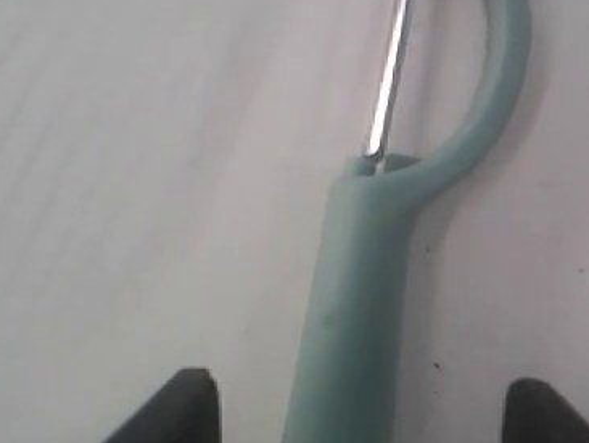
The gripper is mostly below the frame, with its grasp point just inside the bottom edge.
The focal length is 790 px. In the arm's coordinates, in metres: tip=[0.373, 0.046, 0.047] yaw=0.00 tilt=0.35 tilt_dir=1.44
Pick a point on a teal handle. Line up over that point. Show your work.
Teal handle: pixel (353, 360)
Where the gripper would land: (351, 401)
Error right in the image ≈ 0.000 m
Error up in the image ≈ 0.008 m
Image right, in the arm's axes = (cos(yaw), sin(yaw)) = (cos(0.00), sin(0.00)) = (1.000, 0.000)
Image up, in the arm's axes = (-sin(yaw), cos(yaw)) = (0.000, 1.000)
Move = error right × image right + error up × image up = 0.000 × (1.000, 0.000) + 0.008 × (0.000, 1.000) = (0.000, 0.008) m
Target = tip + move = (0.373, 0.046) + (0.000, 0.008) = (0.373, 0.054) m
Distance to move = √(0.000² + 0.008²) = 0.008 m
Already lined up (within 0.02 m)? 0.008 < 0.02, so yes
